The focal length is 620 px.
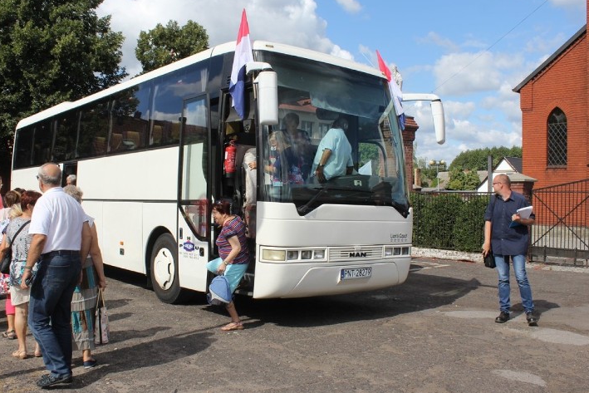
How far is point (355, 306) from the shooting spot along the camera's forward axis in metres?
9.65

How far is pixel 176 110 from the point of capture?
9366 millimetres

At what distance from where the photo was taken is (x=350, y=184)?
801 cm

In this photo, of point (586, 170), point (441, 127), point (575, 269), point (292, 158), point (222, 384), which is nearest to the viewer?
point (222, 384)

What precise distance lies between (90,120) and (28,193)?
243 inches

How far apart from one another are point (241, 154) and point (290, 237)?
142 centimetres

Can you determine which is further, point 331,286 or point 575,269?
point 575,269

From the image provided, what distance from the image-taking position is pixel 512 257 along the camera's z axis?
8156mm

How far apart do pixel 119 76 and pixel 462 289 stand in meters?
18.8

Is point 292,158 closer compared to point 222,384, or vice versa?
point 222,384

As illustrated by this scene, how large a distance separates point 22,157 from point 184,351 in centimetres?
1130

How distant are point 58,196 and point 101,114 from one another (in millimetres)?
6871

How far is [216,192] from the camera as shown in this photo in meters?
8.27

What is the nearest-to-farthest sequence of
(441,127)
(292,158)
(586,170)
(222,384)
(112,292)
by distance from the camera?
(222,384)
(292,158)
(441,127)
(112,292)
(586,170)

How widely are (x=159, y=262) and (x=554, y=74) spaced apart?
19524 millimetres

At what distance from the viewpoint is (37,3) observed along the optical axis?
23187 millimetres

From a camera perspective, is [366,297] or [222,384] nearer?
[222,384]

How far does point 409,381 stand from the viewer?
566 cm

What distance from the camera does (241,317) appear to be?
862 cm

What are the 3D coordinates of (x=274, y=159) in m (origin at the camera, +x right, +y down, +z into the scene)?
(-0.24, -0.45, 7.44)

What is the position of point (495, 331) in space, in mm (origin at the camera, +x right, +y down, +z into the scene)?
(2505, 1677, 7839)

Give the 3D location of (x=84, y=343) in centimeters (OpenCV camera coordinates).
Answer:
(-205, 143, 603)

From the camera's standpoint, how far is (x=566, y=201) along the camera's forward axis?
16836 millimetres
